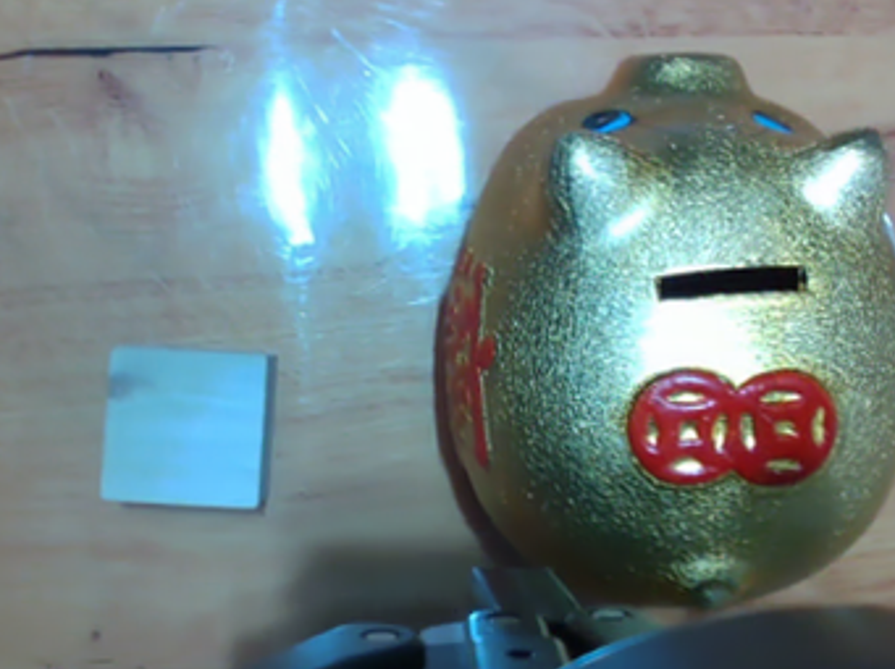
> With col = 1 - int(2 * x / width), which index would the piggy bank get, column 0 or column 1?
Column 0.
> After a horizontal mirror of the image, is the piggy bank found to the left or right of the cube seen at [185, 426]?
Left.
